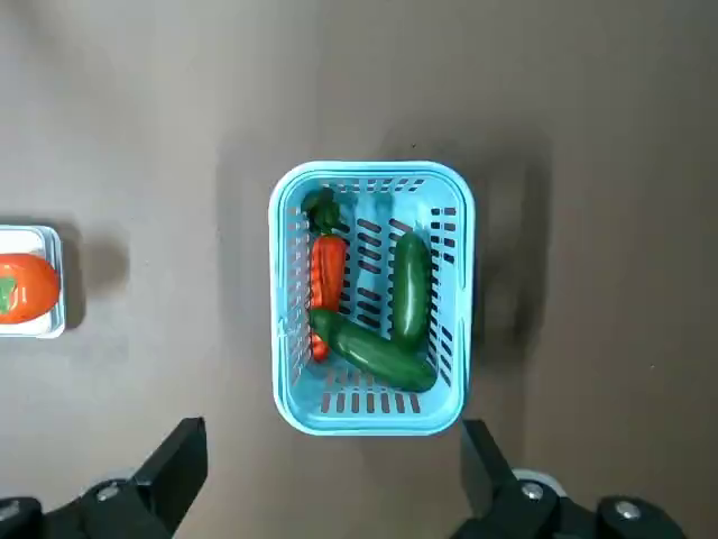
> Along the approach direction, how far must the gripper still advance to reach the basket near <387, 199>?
42.2 cm
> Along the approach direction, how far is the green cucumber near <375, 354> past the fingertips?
34.5 cm
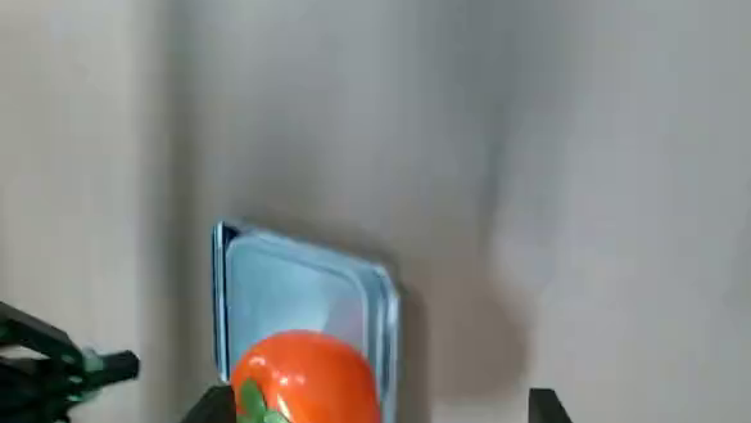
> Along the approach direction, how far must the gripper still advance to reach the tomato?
8.7 cm
